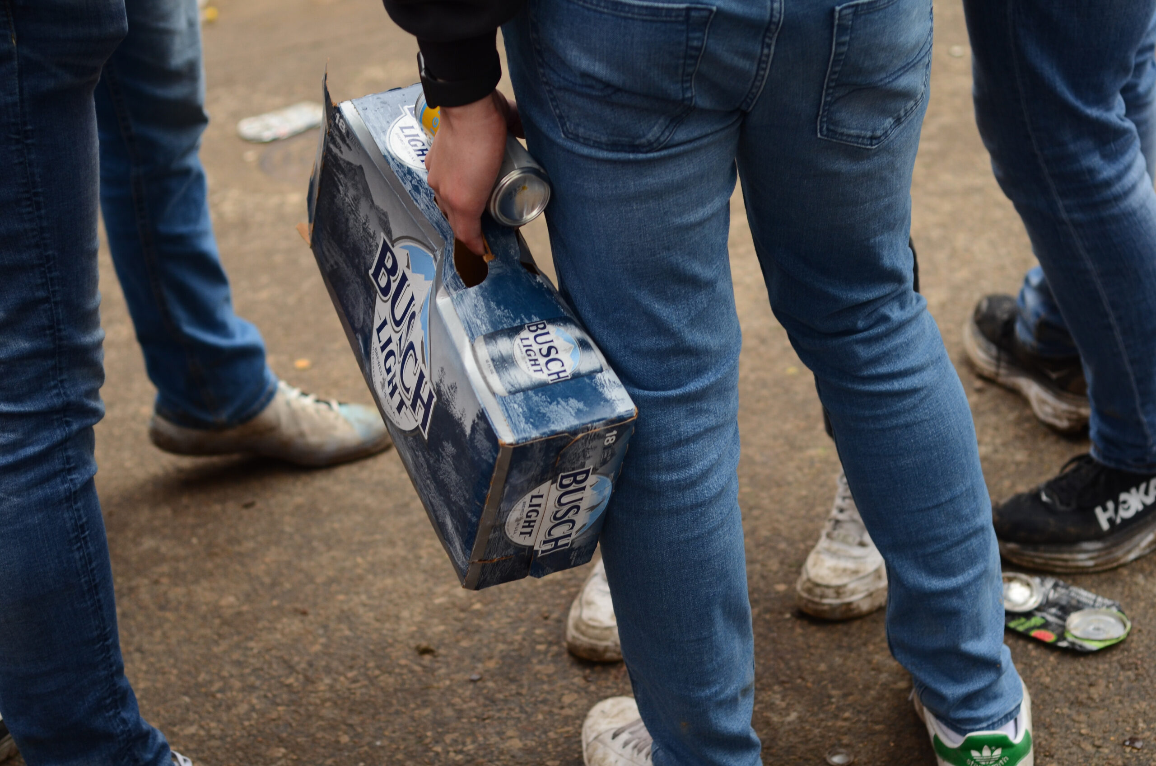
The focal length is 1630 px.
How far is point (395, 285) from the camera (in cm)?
140.9
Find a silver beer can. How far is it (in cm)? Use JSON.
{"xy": [511, 178], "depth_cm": 129.8}
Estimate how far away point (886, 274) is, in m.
1.37
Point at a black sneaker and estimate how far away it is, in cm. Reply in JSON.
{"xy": [1026, 366], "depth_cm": 210.1}
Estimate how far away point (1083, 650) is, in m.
1.70
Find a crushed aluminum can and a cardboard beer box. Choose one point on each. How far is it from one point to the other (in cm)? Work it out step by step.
Crushed aluminum can: at (1062, 613), depth ≈ 175.2 cm
Cardboard beer box: at (463, 356), depth ≈ 129.9 cm
Difference across the image ≈ 67.0 cm
Depth difference = 175.2 - 129.9 = 45.3 cm
Straight-line distance = sqrt(difference across the image^2 + depth difference^2) = sqrt(67.0^2 + 45.3^2) = 80.9 cm
